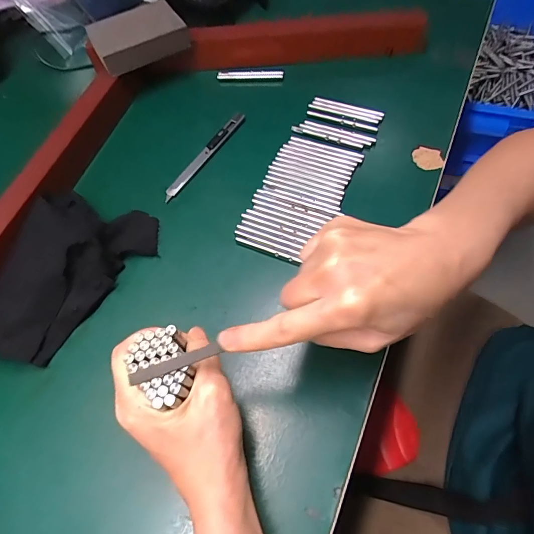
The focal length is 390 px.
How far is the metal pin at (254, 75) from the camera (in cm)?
46.1
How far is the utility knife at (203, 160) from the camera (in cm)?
40.6
